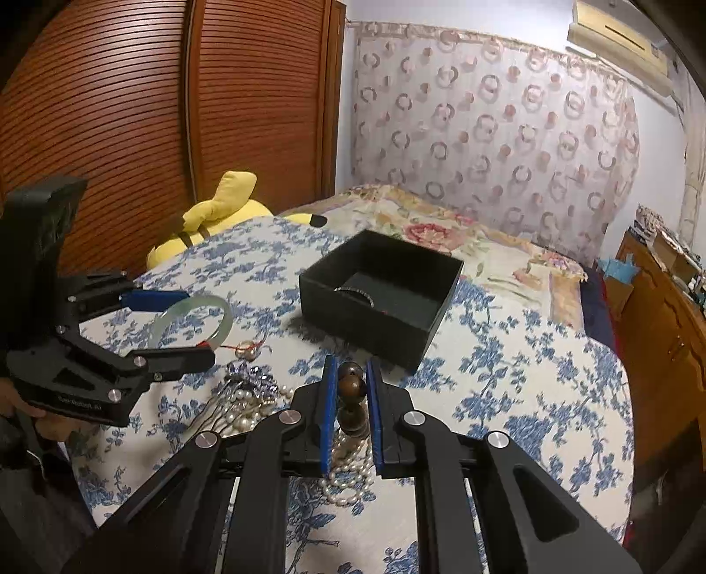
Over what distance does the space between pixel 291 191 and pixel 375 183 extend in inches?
47.33

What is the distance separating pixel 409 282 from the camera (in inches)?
12.86

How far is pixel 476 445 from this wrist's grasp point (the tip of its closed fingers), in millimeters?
73

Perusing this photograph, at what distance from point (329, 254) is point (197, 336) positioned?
0.168 m

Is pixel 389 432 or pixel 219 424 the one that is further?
pixel 219 424

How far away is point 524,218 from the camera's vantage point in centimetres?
168.4

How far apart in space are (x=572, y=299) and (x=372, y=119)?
196.8 cm

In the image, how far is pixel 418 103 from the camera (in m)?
1.651

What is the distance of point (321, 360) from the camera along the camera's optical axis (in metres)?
0.244

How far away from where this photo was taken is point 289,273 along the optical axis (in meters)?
0.351

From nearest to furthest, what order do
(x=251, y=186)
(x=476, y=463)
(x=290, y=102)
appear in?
(x=476, y=463) → (x=251, y=186) → (x=290, y=102)

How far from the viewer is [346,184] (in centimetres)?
237.1

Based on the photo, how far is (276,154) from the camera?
103.8 centimetres

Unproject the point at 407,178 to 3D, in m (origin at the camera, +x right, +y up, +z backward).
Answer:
(0.465, 0.976, -2.043)

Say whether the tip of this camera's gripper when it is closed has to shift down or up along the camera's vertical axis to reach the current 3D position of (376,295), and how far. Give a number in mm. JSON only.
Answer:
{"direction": "up", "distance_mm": 39}

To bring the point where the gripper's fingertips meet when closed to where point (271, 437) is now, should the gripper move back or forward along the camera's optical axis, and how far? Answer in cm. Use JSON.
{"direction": "back", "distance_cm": 6.2}

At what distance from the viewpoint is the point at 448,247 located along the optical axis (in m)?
1.054

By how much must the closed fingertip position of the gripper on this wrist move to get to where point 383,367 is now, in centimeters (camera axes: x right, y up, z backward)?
(2.8, -2.6, -11.1)

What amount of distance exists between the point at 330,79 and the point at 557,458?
1569 millimetres

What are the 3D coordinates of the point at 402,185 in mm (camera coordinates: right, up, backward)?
(425, 932, -2107)

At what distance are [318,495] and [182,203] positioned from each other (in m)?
0.984

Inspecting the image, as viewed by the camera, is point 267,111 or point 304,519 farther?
point 267,111

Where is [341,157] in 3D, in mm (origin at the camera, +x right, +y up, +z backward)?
(-86, 1238, -2181)

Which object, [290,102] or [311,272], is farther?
[290,102]

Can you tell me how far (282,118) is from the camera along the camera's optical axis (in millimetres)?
967

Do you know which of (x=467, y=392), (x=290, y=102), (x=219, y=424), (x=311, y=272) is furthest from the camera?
(x=290, y=102)

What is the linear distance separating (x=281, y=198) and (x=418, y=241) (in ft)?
2.154
